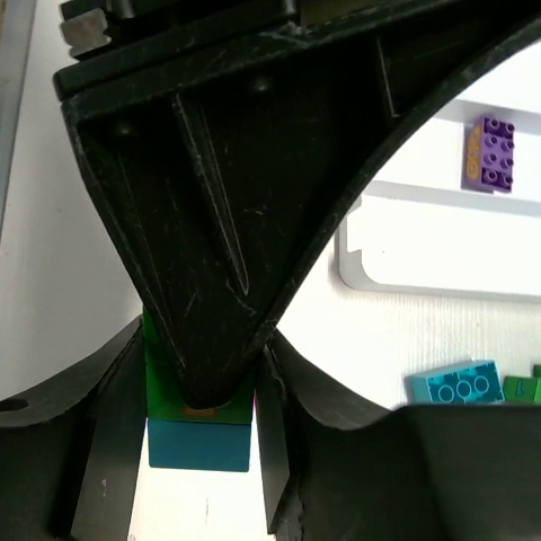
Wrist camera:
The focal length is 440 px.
the purple brick seen at (488, 145) end-to-end length (millimeters) = 64
the green lego seen at (519, 389) distance from viewpoint (millimeters) = 349
depth to the purple brick seen at (488, 145) (millimeters) = 372
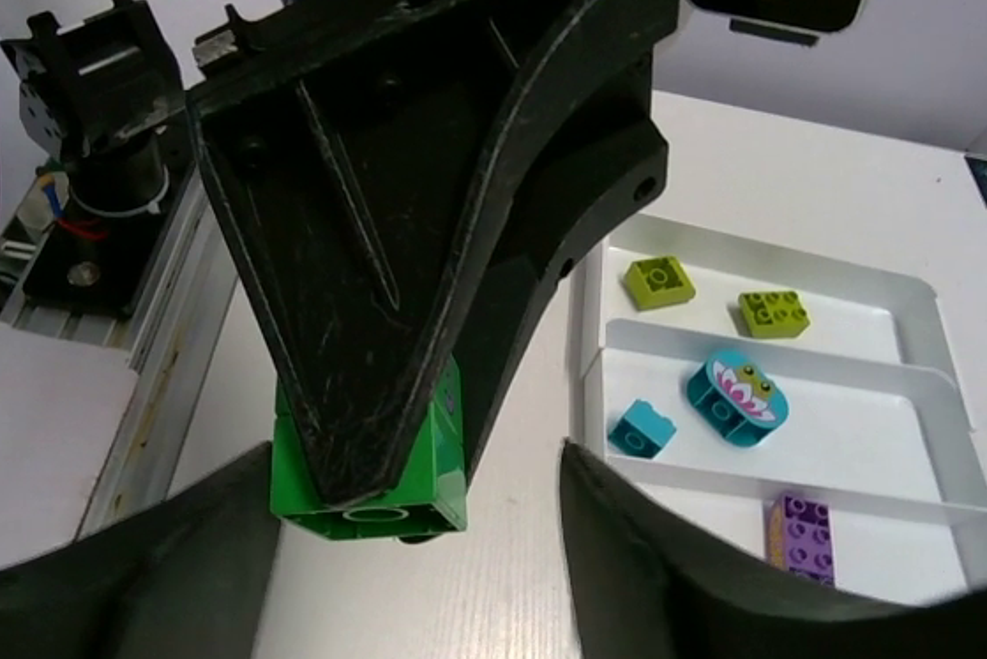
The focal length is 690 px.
the tray seen at (876, 435) distance from viewpoint (millimeters) = 497
depth to the small teal brick seen at (640, 433) (millimeters) = 434
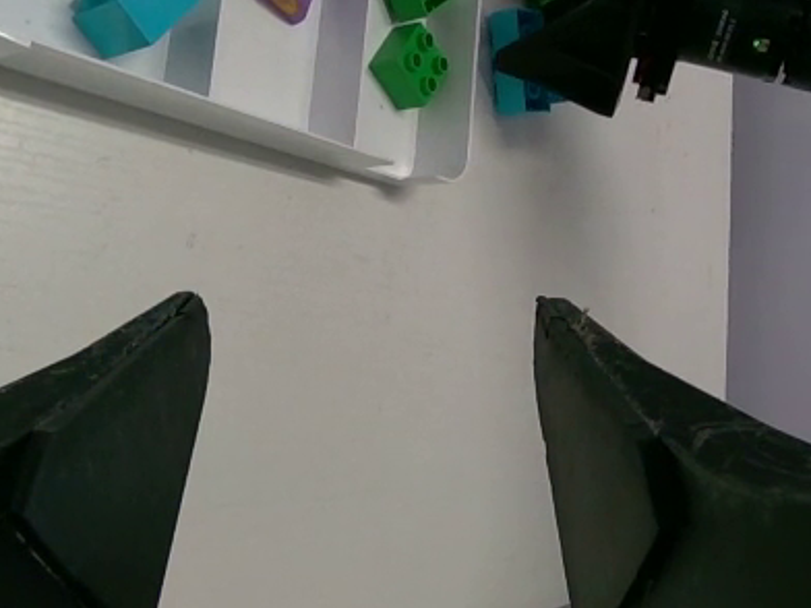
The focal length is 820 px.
the green lego seen at (410, 65) distance from viewpoint (millimeters) = 411
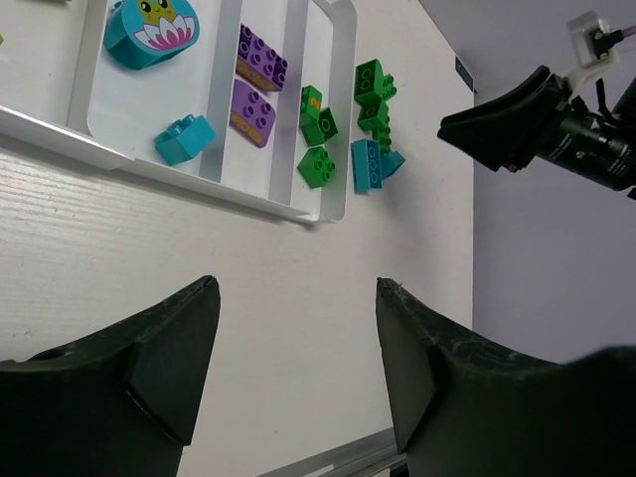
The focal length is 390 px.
the small teal brick seen at (189, 134) distance from viewpoint (millimeters) = 285
